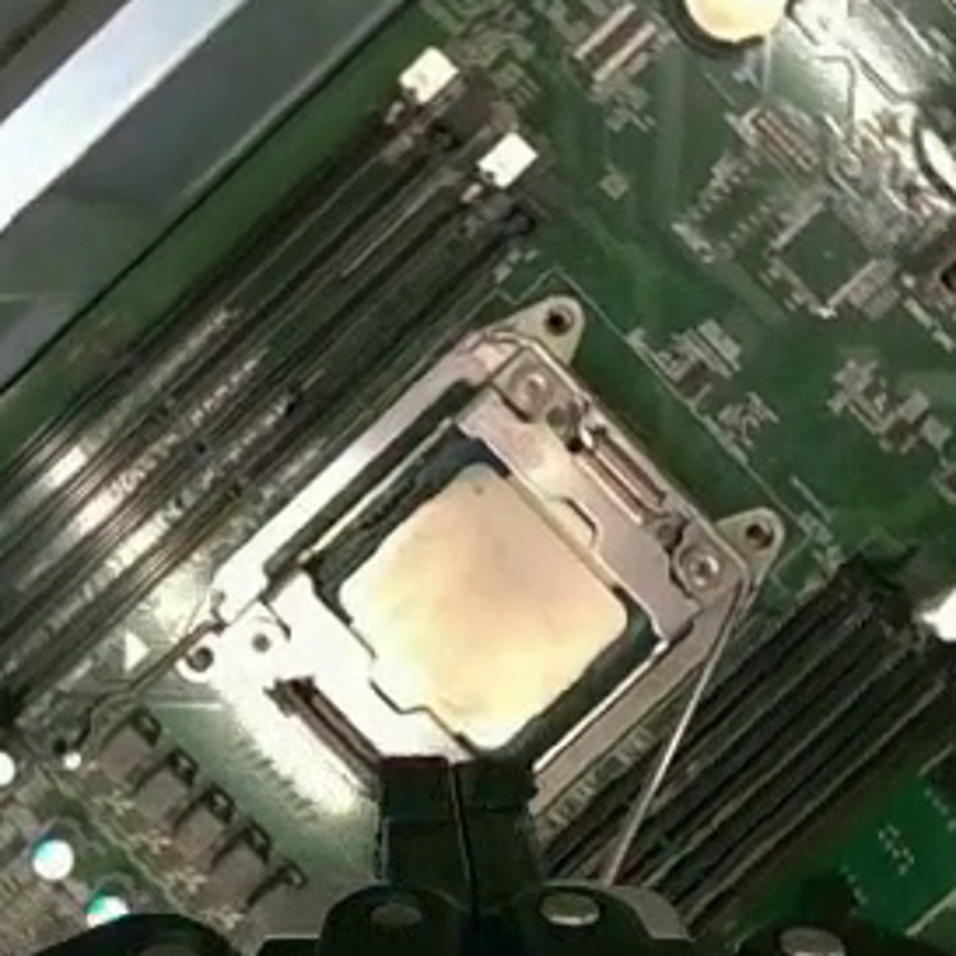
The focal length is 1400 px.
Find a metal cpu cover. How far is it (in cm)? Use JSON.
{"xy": [488, 583], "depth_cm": 25.7}
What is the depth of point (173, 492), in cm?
26.5
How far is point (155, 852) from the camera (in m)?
0.266
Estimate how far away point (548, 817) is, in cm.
26.5
